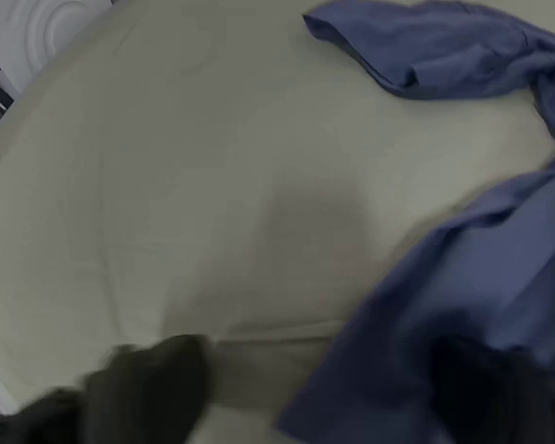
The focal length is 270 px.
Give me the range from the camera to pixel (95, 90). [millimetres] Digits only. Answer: 257
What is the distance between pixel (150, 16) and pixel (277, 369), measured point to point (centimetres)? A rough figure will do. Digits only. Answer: 54
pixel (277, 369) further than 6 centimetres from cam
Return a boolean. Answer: true
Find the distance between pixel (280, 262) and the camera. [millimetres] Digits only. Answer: 121
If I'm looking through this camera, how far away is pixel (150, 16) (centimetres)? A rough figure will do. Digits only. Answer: 36
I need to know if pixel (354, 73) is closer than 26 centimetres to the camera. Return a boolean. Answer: true
